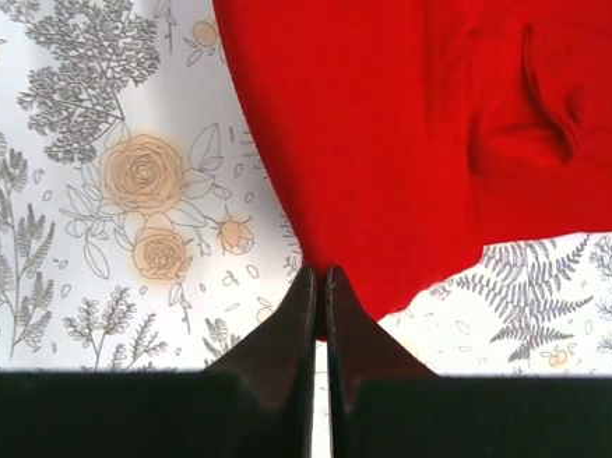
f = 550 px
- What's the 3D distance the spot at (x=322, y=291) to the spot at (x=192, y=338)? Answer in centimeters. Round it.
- The actual distance between the spot at (x=322, y=291) and the spot at (x=192, y=338) is close to 18 cm.
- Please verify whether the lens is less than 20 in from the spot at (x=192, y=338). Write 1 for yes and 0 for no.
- 1
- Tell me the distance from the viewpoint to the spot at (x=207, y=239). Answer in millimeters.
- The z-distance from the camera to the spot at (x=207, y=239) is 290 mm.
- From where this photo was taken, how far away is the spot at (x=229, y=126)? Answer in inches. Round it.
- The range from the camera to the spot at (x=229, y=126) is 11 in.
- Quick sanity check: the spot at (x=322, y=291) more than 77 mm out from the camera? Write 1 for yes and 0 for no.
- 1
